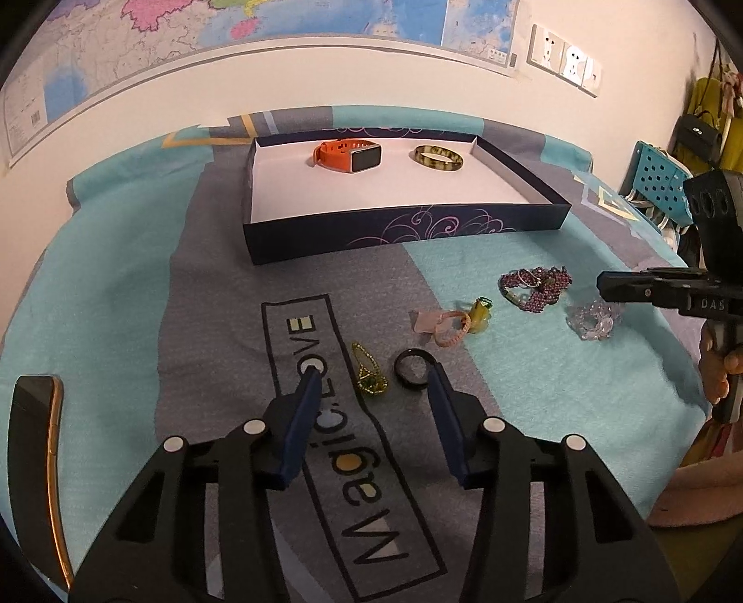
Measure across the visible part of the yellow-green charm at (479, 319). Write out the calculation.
True span ≈ 2.1 cm
Opposite edges: (478, 333), (481, 297)
Span in the image = √((481 − 478)² + (333 − 297)²) = 36 px
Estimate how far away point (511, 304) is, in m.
0.174
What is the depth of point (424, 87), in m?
0.338
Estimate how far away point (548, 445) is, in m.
0.066
